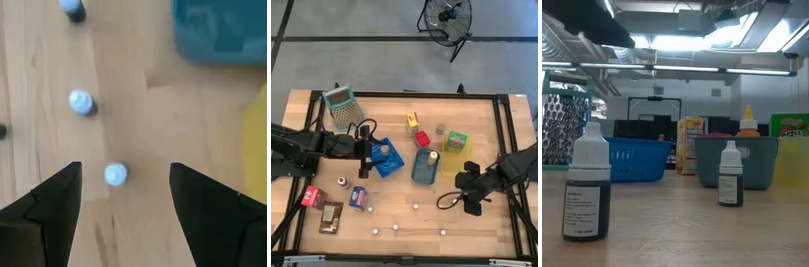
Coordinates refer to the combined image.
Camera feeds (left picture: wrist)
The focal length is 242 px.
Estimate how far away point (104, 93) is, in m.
0.234
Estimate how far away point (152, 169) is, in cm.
22.0
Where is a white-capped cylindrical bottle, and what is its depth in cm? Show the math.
Pixel: (116, 176)
Edges: (104, 174), (128, 174)
Span in the image = 128 - 104 = 24 px
Actual span ≈ 1.9 cm
Depth = focal length × actual span / span in the image = 242 × 1.9 / 24 = 19.2 cm
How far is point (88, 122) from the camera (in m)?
0.234
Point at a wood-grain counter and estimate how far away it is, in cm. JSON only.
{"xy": [18, 88], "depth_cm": 24.9}
